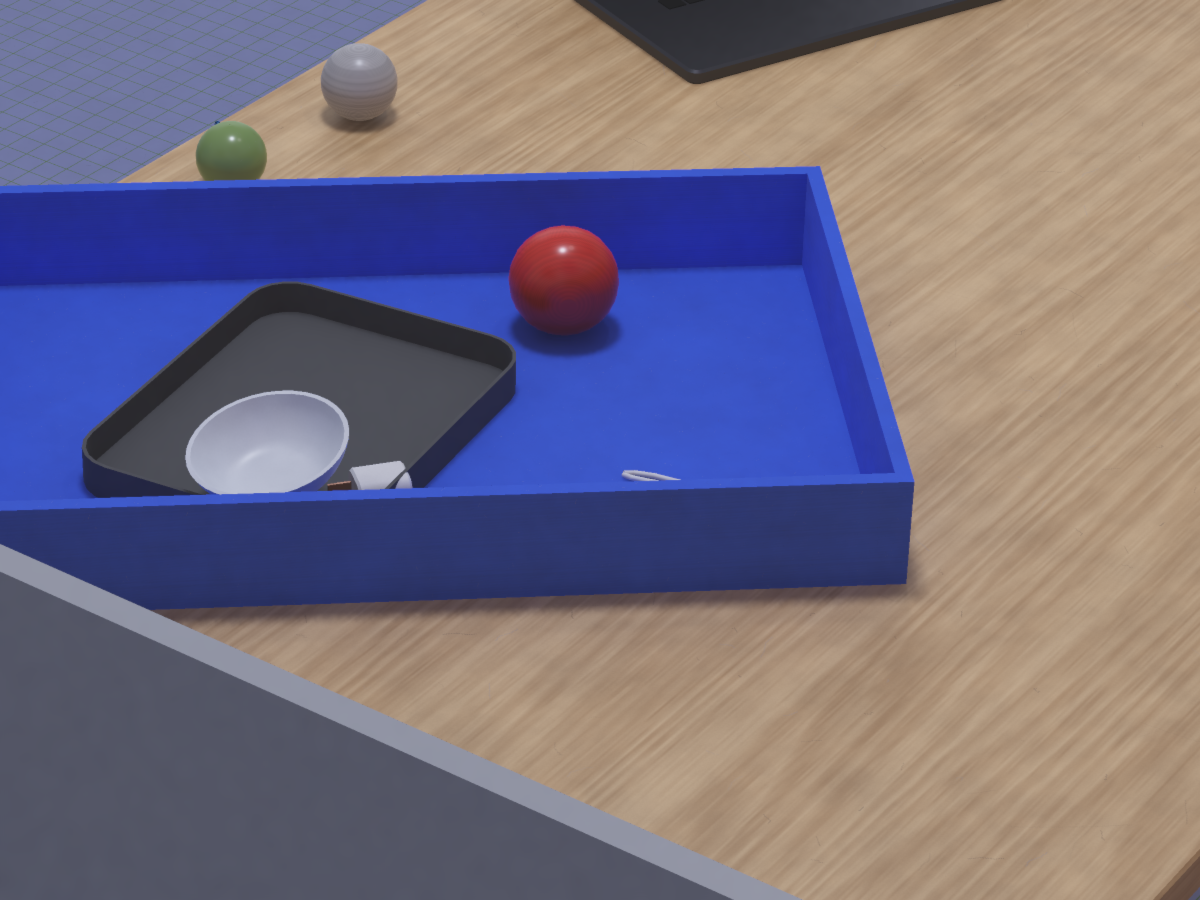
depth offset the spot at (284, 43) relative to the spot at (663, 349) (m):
2.26
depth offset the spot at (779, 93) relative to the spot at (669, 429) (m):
0.41
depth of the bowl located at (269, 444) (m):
2.50
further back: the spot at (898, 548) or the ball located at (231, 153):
ball located at (231, 153)
